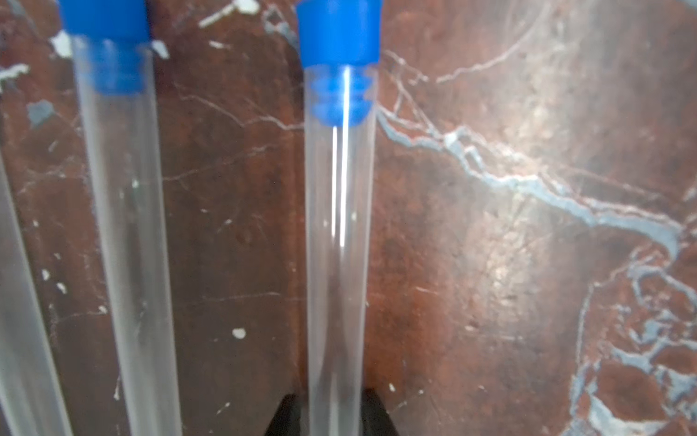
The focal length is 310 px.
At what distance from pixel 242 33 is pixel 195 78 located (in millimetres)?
16

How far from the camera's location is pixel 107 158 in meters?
0.082

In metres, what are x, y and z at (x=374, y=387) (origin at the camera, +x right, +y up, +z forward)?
(0.008, -0.048, 0.093)

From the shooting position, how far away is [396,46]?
0.232ft

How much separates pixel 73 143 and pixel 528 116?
11.5 centimetres

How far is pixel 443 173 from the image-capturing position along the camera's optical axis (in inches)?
3.01

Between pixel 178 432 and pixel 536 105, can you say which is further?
pixel 178 432

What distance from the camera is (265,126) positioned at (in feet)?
0.253

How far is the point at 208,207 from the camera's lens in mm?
84

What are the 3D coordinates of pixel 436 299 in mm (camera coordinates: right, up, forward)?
(23, -21, 84)

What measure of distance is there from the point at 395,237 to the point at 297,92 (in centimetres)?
4.1

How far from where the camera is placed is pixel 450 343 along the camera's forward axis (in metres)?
0.087

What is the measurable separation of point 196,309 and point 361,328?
0.050 meters

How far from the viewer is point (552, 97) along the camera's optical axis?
71mm

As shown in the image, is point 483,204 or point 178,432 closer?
point 483,204

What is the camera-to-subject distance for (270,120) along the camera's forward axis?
77mm

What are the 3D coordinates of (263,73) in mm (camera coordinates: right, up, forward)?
(-20, 32, 74)

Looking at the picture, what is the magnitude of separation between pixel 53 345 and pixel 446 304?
130mm

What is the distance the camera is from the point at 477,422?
9.3 centimetres

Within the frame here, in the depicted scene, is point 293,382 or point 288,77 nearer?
point 288,77
